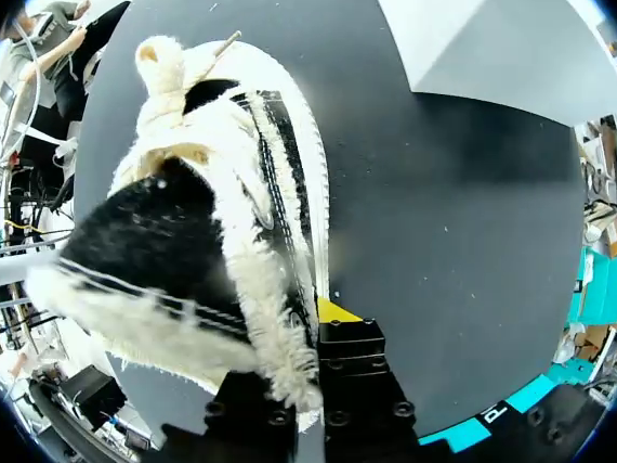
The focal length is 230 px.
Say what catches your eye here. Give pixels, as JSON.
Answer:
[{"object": "white sneaker", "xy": [182, 230]}]

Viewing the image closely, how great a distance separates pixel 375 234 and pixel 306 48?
0.156 metres

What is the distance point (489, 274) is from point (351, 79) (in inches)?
7.80

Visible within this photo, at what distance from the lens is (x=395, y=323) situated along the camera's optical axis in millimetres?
158

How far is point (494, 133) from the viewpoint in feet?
0.454

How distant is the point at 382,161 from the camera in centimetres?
14.7

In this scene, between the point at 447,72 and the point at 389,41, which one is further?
the point at 389,41

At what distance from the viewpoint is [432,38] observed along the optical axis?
3.45 inches

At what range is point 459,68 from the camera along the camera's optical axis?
99 millimetres

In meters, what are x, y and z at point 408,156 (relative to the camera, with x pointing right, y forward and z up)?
(0.071, 0.146, 0.053)

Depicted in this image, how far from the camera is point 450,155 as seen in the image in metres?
0.144

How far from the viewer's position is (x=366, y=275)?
156 millimetres

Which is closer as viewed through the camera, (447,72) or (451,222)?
(447,72)

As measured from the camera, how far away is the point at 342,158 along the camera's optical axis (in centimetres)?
14.9

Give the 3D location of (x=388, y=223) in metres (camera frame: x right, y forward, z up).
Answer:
(0.055, 0.151, 0.005)

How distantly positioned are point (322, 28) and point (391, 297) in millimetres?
227

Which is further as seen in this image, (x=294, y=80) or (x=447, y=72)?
(x=294, y=80)

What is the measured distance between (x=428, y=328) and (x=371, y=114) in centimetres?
17.2
